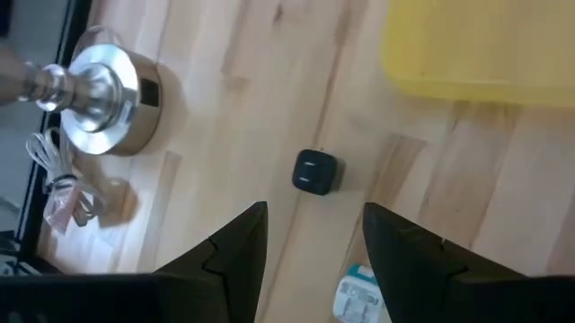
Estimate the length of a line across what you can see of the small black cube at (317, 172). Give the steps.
Physical size ≈ 3.2 cm
Edge pixels: (312, 193), (323, 153)
Size in the image = √((323 - 312)² + (193 - 153)²) = 41 px
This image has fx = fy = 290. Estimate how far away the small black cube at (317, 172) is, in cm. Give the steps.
Depth = focal length × physical size / size in the image = 290 × 3.2 / 41 = 22.6 cm
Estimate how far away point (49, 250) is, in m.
0.389
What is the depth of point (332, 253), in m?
0.254
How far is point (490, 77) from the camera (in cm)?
21.6
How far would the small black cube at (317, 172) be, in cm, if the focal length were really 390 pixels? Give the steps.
Depth = focal length × physical size / size in the image = 390 × 3.2 / 41 = 30.4 cm
